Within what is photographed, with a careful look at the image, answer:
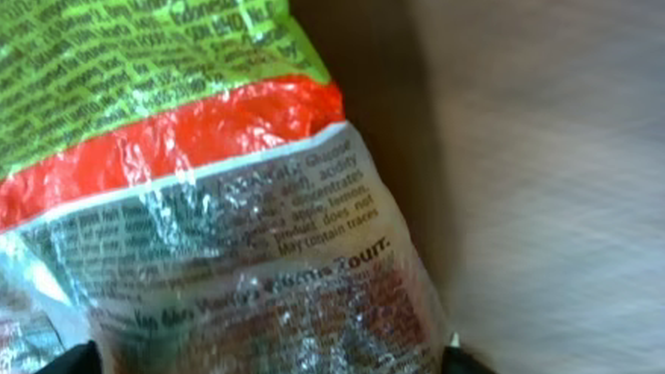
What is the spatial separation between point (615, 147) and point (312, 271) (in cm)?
4.8

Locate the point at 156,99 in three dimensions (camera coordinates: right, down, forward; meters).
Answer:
(-0.026, -0.013, 0.071)

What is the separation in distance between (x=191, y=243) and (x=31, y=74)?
0.125ft

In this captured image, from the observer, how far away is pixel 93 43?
0.07m

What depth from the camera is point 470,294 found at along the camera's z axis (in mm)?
98

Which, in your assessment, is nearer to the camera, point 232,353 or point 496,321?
point 232,353

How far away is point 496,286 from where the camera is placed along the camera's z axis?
0.10 m

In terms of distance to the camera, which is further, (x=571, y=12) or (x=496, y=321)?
(x=496, y=321)

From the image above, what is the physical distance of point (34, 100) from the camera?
0.247 feet

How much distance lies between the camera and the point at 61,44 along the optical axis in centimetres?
7.0

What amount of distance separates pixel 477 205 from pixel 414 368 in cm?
2.9

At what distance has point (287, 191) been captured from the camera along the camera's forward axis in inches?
2.71

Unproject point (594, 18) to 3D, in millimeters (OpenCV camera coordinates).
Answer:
(33, -21, 67)

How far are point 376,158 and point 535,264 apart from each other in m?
0.04

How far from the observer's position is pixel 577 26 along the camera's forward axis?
68 millimetres

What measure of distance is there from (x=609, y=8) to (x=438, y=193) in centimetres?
3.5

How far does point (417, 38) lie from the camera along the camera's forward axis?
0.07m

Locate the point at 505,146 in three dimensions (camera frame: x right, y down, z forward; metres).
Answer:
(0.026, -0.006, 0.079)

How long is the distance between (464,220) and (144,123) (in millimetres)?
55

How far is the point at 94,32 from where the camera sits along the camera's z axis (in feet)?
0.23

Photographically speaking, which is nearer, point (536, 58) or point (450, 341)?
point (536, 58)
